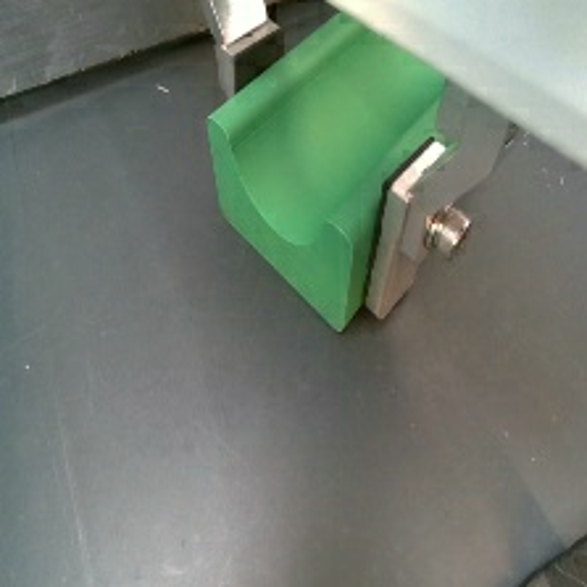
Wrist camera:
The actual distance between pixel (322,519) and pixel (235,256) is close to 7.3 cm.
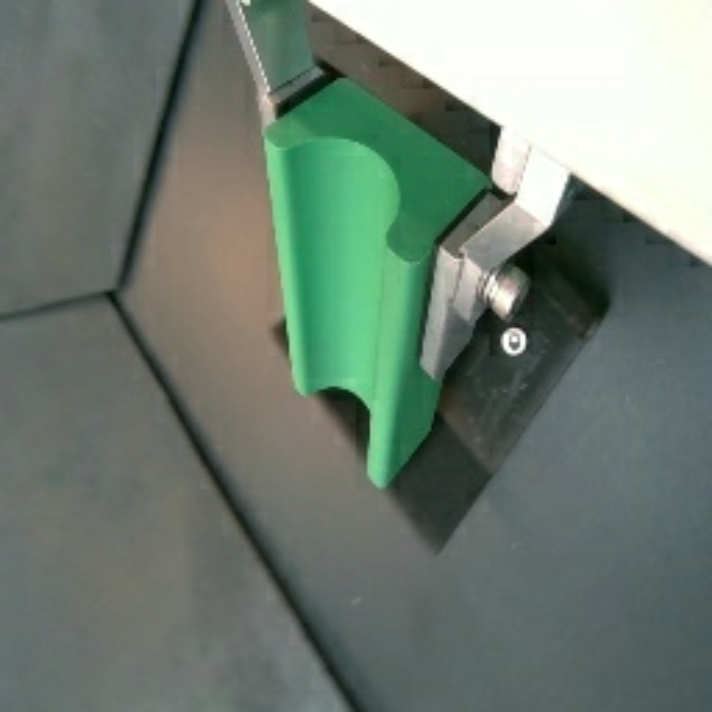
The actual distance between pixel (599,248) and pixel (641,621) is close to 12.2 cm.
